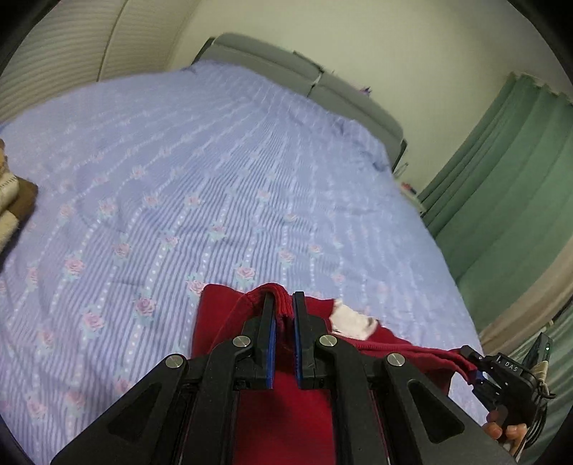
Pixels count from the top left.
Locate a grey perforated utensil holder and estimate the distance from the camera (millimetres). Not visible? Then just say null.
null
Locate a bed and estimate the distance from the camera (millimetres). Not visible? Then just say null.
215,179, 351 mm
Distance of pixel 448,113 relative to pixel 362,101?
979 mm
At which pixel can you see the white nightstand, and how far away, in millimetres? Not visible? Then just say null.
null
I'd like the distance from the camera to pixel 341,108.
1388 mm
